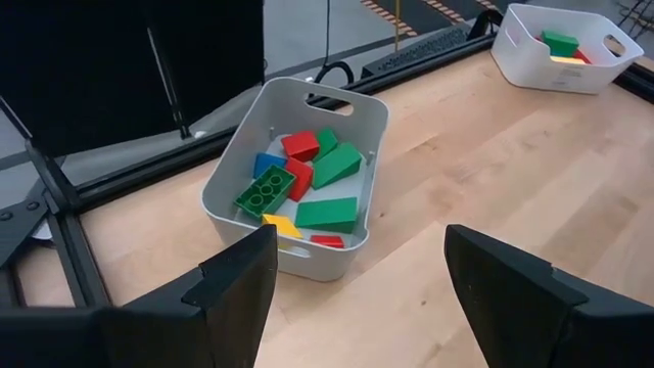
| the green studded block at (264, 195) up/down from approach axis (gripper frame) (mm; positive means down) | 70 |
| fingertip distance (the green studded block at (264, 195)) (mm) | 248 |
